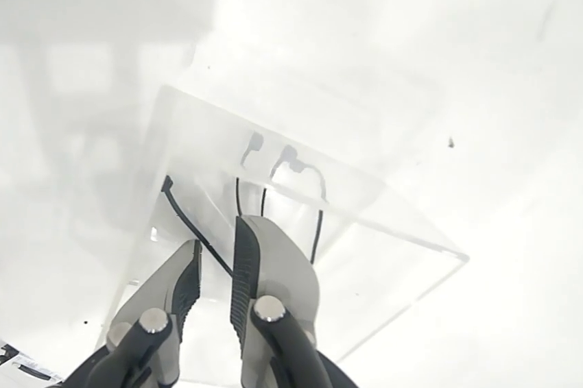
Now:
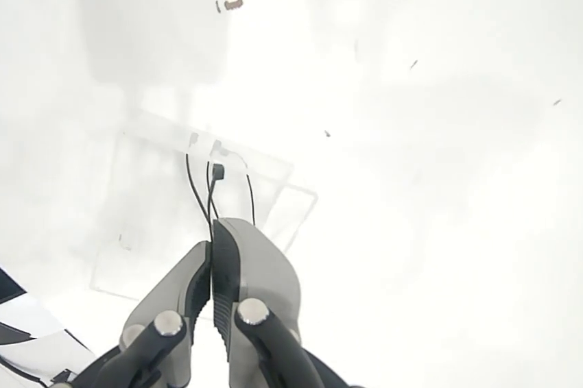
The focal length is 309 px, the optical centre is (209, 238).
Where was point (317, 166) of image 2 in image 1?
[413, 192]
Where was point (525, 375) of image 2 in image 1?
out of view
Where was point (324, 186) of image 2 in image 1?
[412, 216]
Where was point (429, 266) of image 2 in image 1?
[490, 301]
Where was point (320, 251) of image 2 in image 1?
[377, 286]
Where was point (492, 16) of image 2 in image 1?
out of view
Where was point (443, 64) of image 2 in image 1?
out of view
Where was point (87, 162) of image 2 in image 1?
[78, 166]
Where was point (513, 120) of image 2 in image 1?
out of view
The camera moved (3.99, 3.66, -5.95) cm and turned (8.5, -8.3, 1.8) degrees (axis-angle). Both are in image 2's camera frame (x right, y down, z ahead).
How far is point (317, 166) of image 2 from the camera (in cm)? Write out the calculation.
In image 1: (413, 192)
Lens distortion: small
Corrected for the turn = (413, 192) rotated by (-8.5, 8.3, -1.8) degrees = (480, 228)
Disparity in x = 480 - 317 = 163 px
Pixels from centre = 480 - 209 = 271 px
Depth = (focal length · move right - pixels from centre · move ahead) / disparity = (309 · 3.99 - 271 · (-5.95)) / 163 = (1232.91 - (-1612.45)) / 163 = 2845.36 / 163 = 17.5 cm
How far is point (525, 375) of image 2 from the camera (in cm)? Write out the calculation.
In image 1: out of view, so can't triangulate
Depth ≈ 25.4 cm
